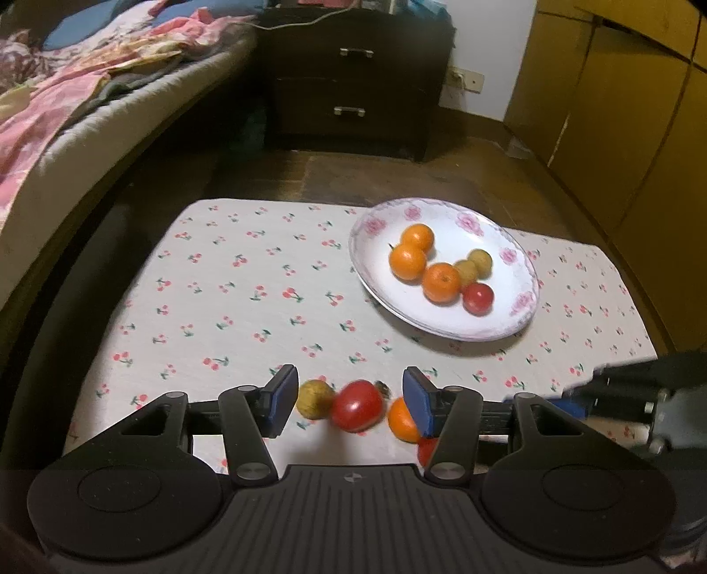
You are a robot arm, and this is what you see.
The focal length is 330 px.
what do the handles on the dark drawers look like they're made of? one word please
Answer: metal
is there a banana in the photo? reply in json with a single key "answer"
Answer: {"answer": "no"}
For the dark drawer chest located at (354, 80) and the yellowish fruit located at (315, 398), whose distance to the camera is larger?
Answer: The dark drawer chest.
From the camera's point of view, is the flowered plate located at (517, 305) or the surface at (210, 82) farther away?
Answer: The surface at (210, 82).
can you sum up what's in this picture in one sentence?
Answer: a black gripper with blue fingertips is reaching over a table with a patterned cover, where small round fruits or tomatoes sit loose and in a flowery bowl, with a bed-like surface and dark drawers behind.
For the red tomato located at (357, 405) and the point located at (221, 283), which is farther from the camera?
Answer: The point located at (221, 283).
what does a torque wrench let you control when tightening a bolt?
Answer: how much twisting force is applied
